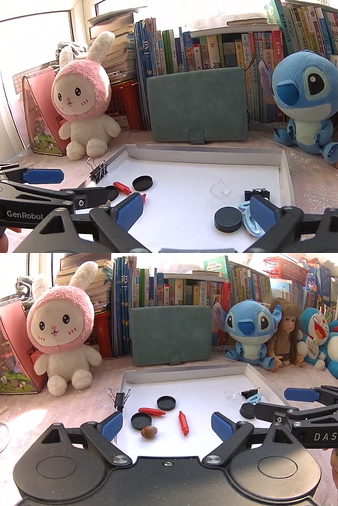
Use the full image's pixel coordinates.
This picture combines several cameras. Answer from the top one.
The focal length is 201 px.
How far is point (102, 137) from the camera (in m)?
0.45
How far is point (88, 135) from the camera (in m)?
0.43
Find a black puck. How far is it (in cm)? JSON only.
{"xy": [227, 220], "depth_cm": 22.2}
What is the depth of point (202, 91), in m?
0.40
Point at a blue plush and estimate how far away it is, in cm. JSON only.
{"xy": [308, 97], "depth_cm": 27.5}
